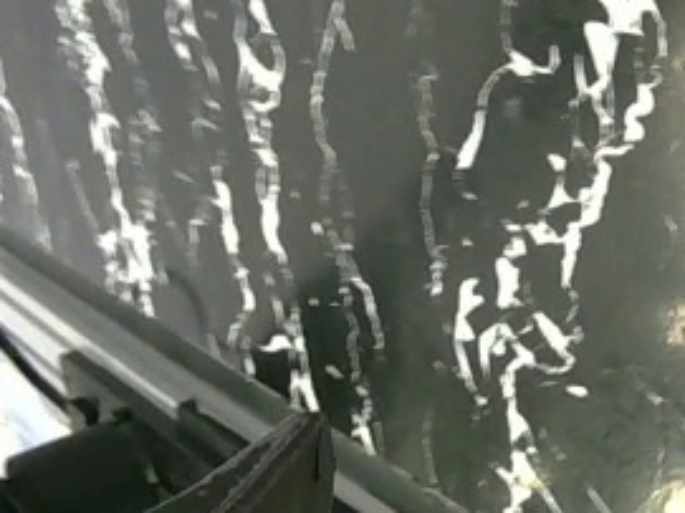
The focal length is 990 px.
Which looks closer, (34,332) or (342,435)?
(342,435)

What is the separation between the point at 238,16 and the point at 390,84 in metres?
0.08

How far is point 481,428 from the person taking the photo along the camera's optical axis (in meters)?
0.30

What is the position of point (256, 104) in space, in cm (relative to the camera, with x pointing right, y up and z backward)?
(-2.8, 5.2, -35.6)

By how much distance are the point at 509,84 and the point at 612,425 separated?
92 mm

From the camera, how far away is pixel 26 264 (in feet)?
2.12

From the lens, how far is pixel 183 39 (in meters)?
0.39

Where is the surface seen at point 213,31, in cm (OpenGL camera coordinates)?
(-4.4, 7.9, -36.7)

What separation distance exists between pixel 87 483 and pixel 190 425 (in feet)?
0.19

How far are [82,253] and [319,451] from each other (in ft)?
1.40

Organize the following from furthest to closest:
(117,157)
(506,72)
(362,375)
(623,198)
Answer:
(117,157) > (362,375) > (506,72) > (623,198)

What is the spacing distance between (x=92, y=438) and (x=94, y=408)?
0.184 ft

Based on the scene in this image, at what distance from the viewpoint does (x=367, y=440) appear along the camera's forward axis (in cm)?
35.7

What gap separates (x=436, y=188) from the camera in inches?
11.23

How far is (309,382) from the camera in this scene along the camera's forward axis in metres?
0.38

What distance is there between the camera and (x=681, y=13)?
0.20 metres

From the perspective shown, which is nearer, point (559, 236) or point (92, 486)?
point (559, 236)

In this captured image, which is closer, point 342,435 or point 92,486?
point 342,435

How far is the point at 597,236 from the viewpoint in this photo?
0.24m

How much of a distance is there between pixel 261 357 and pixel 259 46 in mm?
128

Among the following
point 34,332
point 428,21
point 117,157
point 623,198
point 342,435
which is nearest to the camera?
point 623,198

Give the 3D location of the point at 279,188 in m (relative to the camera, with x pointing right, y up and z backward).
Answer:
(-0.021, 0.024, -0.359)

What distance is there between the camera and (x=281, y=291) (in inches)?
14.90
